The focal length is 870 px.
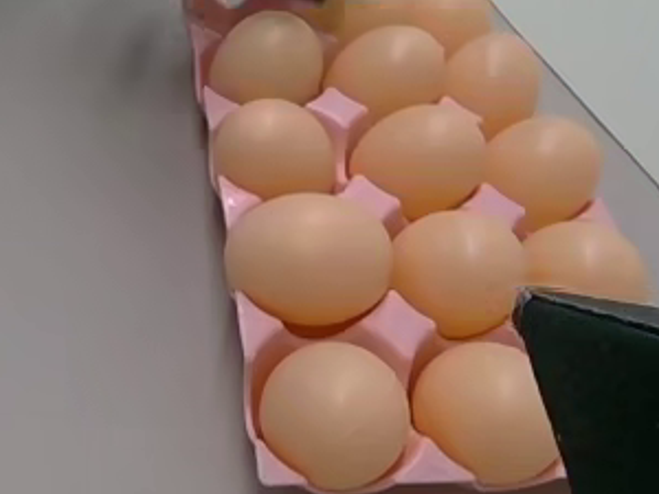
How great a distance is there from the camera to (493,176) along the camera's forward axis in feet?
1.03

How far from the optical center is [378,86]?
0.32 metres

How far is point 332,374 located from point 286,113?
3.87 inches

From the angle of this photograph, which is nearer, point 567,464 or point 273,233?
point 567,464

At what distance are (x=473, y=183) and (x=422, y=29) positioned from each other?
0.304 ft

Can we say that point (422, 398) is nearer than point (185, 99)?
Yes

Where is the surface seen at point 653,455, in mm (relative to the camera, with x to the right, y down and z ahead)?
(28, 18, 82)

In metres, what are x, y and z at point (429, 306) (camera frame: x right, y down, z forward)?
(0.029, 0.017, 0.265)

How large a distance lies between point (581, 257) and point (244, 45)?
0.453 ft

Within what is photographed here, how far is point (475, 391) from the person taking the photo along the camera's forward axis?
241 mm

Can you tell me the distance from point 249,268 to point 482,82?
5.54 inches

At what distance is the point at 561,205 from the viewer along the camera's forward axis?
31.4 centimetres

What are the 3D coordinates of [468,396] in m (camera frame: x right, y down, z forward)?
(0.036, 0.040, 0.241)

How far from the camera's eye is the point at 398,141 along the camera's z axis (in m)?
0.30

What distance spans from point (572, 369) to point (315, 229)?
0.16 meters

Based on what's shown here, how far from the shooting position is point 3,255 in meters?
0.27

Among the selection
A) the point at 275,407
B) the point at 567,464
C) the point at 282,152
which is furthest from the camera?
the point at 282,152

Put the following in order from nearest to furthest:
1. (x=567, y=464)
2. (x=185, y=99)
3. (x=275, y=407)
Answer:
(x=567, y=464) → (x=275, y=407) → (x=185, y=99)

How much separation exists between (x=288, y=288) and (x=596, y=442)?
161 millimetres

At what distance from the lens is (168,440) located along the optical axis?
0.25m

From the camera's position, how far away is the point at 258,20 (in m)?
0.33

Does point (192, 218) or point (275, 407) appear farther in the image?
point (192, 218)

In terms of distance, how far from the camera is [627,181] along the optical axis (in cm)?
39.3
